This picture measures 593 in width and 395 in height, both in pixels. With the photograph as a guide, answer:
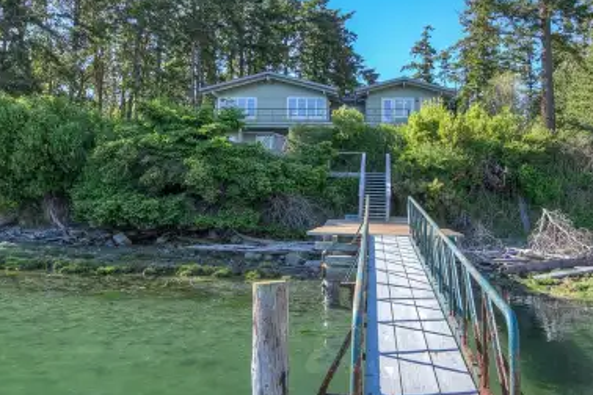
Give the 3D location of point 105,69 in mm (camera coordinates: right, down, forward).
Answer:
(-13104, -8740, 39662)

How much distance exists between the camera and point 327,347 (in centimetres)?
890

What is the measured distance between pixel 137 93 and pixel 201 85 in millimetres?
4277

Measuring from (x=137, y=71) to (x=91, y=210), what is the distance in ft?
54.4

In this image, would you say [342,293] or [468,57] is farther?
[468,57]

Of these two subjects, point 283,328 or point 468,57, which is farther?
point 468,57

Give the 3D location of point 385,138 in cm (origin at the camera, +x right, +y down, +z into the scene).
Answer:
(380, -247, 2324)

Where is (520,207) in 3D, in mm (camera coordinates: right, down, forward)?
(8989, 414, 21392)

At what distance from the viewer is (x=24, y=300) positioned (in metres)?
12.6

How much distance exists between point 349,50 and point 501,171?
2363 centimetres

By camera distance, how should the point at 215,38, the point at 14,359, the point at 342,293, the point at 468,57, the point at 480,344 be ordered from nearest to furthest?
the point at 480,344
the point at 14,359
the point at 342,293
the point at 468,57
the point at 215,38

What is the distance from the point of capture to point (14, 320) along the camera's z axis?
10.7 meters

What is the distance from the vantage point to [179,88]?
128 ft

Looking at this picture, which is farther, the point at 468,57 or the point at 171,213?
the point at 468,57

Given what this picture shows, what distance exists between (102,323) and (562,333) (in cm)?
863

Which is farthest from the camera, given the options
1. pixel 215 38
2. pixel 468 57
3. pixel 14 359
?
pixel 215 38

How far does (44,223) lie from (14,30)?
14.3 metres

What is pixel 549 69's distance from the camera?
24078 mm

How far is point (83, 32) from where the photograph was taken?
34169 mm

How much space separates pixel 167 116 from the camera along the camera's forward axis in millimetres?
22136

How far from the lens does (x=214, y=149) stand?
2131 cm

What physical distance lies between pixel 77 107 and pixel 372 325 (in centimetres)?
2298

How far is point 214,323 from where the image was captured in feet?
34.5
